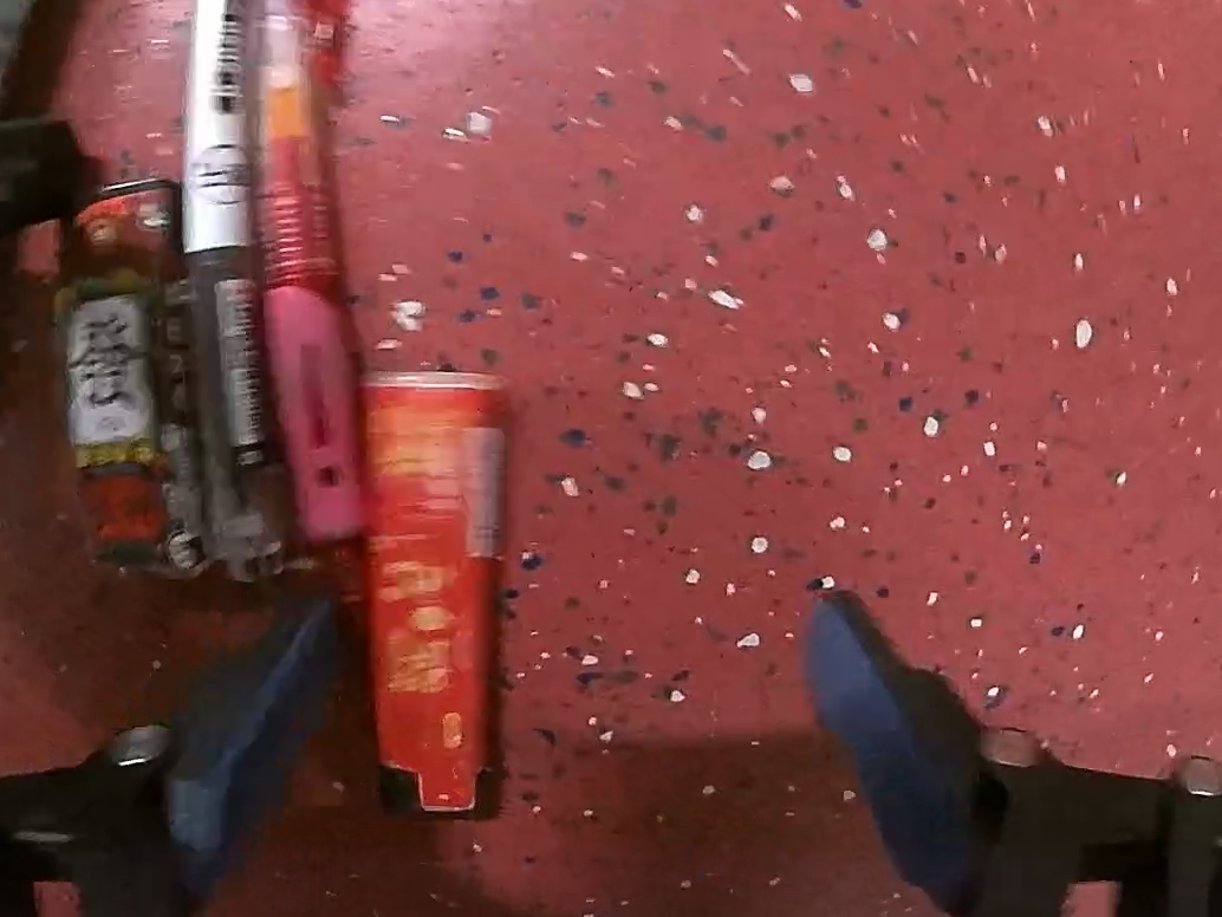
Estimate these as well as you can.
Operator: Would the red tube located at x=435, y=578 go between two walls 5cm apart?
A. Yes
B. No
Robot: A
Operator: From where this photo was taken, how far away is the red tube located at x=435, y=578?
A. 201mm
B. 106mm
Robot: B
